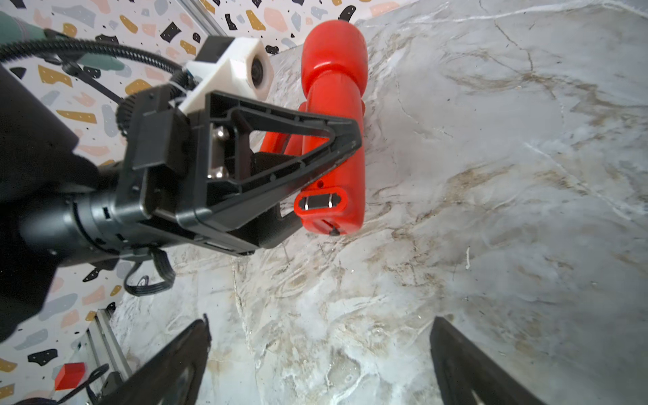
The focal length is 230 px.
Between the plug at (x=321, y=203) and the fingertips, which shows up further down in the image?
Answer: the fingertips
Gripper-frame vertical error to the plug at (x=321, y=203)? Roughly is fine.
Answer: 4cm up
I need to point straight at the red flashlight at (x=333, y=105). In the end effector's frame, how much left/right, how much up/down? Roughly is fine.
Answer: 1cm right / 8cm up
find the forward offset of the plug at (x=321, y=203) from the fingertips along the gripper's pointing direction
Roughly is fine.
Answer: around 3cm
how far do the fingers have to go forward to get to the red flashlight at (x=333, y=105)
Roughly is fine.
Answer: around 7cm
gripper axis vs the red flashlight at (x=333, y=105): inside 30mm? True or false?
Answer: false
